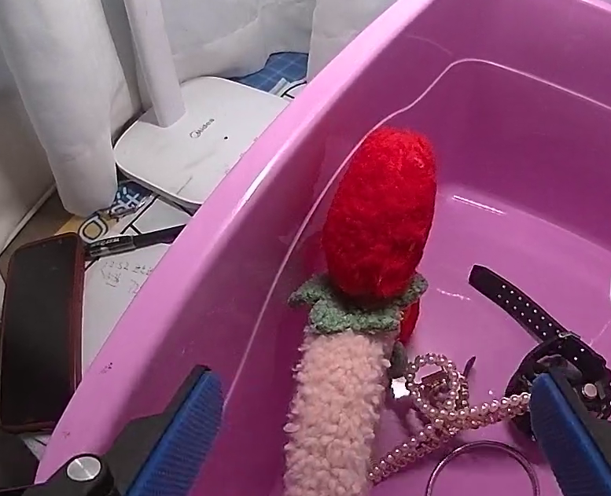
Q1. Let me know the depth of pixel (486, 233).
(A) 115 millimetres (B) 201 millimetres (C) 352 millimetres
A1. (C) 352 millimetres

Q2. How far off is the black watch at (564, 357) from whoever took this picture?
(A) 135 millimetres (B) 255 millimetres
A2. (B) 255 millimetres

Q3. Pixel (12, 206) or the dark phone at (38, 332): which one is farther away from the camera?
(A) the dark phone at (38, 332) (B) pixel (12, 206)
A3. (B) pixel (12, 206)

